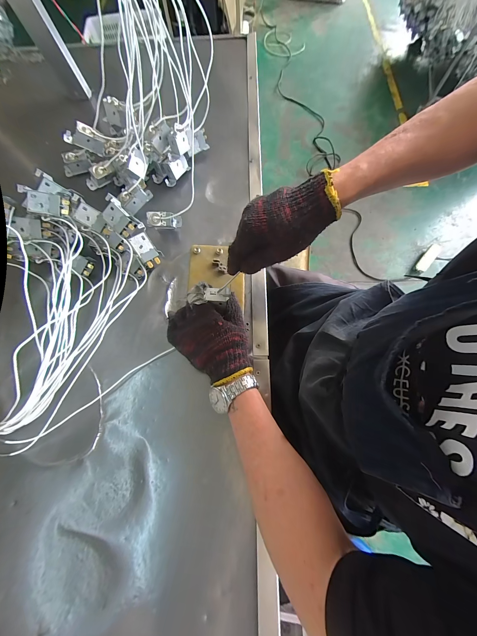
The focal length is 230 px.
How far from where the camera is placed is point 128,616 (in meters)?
0.283

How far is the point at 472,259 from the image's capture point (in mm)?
217

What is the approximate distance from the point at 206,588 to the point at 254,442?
199 millimetres

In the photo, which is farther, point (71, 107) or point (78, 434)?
point (71, 107)

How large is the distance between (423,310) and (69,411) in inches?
18.84

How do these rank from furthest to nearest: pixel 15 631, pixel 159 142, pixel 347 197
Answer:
pixel 159 142 → pixel 15 631 → pixel 347 197

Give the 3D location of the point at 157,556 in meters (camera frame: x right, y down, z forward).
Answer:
(-0.102, 0.299, 0.290)

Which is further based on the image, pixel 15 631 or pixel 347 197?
pixel 15 631

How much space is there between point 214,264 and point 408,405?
0.335 metres

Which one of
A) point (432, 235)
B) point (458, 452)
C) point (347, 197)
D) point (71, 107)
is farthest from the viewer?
point (432, 235)

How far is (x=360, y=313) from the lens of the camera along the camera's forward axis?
0.393 m

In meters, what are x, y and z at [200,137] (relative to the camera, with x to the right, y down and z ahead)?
(-0.079, -0.373, 0.476)

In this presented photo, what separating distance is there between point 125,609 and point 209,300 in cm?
39.6

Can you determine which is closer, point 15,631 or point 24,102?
point 15,631

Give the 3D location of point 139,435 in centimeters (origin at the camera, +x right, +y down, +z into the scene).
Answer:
(-14.2, 16.9, 33.3)

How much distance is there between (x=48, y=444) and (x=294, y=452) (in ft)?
1.168

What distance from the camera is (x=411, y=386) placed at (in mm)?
223

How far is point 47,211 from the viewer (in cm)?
34.3

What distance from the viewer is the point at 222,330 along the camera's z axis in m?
0.317

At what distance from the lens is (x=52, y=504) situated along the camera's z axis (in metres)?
0.312

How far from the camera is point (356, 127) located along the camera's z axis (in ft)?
4.674

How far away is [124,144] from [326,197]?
0.458 m

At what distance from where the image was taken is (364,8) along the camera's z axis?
163.0 centimetres
